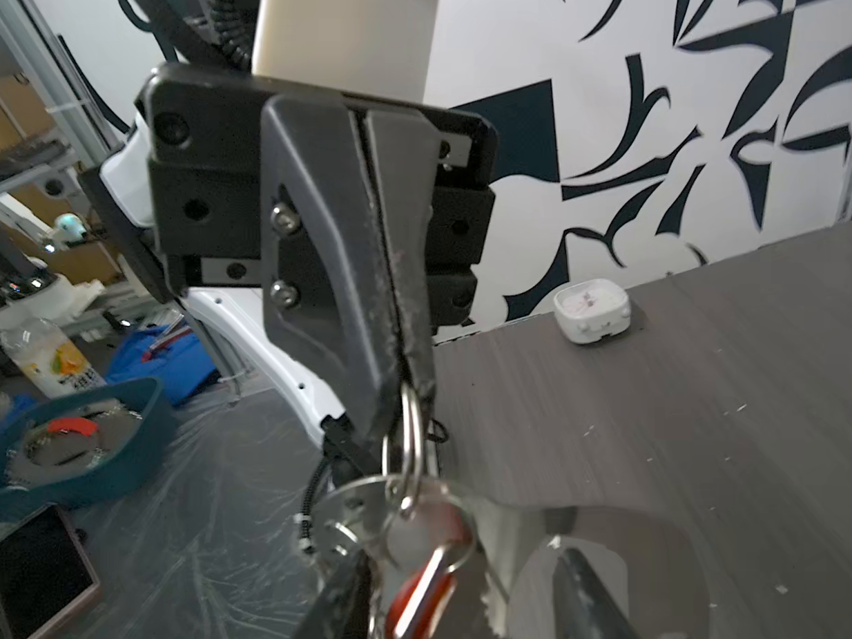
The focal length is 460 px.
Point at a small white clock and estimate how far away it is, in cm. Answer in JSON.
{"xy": [594, 313], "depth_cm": 60.9}
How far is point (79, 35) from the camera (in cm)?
50.3
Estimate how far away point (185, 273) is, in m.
0.14
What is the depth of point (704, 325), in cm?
60.4
